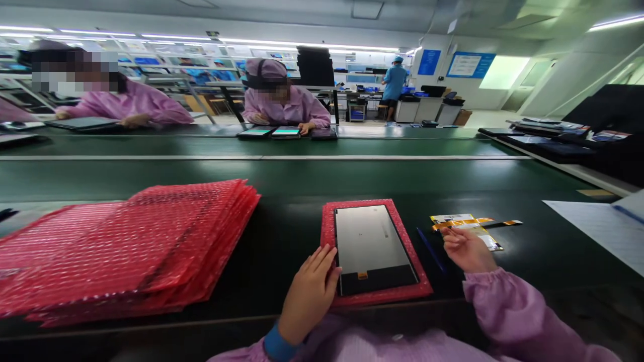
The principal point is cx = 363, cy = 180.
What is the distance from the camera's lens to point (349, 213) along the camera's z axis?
438 mm

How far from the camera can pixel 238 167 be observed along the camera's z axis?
1119mm

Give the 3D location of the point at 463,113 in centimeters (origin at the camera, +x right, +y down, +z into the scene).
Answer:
(238.4, -212.8, 379.9)

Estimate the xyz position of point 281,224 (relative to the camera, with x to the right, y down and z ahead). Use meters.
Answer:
(-0.644, 0.452, 1.253)

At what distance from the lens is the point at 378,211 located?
448 mm

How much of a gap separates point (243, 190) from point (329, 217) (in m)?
0.230

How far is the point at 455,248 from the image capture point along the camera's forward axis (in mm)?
312

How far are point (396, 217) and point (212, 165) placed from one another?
132.3cm

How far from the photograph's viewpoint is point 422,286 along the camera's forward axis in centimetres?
29.4

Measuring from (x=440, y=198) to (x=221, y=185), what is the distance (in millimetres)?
1211

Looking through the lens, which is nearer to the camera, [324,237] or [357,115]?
[324,237]

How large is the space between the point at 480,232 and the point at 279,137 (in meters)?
1.091

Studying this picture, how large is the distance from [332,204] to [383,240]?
0.619ft

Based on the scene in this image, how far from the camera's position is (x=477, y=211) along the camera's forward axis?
45.43 inches

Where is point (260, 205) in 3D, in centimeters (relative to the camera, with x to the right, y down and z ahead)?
(-79.2, 25.0, 122.5)

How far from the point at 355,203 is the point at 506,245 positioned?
1467mm

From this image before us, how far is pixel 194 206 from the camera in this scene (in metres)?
0.326

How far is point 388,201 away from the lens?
19.22 inches

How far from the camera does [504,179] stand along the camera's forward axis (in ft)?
3.247

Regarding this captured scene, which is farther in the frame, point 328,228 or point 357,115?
point 357,115
